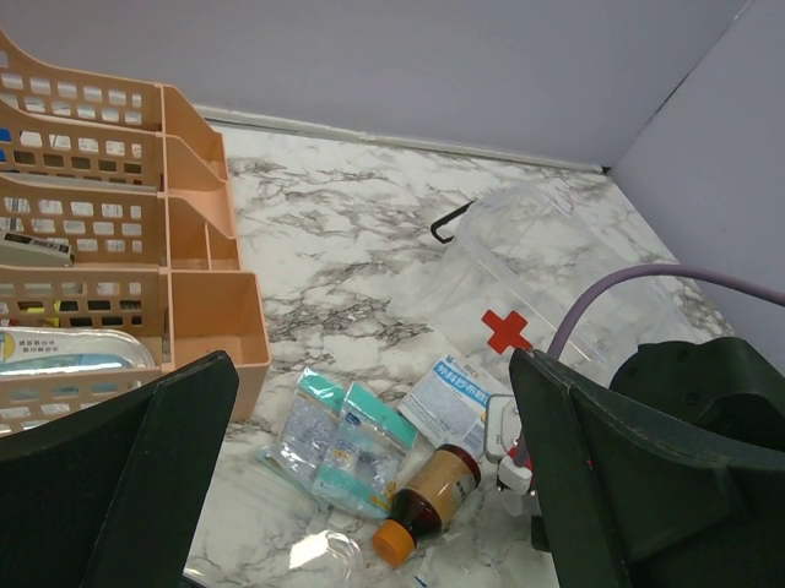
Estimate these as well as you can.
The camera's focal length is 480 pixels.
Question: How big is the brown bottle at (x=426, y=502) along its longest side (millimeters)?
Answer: 102 mm

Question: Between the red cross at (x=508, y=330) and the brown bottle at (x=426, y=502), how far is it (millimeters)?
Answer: 185 mm

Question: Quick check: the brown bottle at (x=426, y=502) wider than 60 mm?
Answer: nope

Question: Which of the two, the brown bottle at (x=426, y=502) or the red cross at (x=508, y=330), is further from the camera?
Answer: the red cross

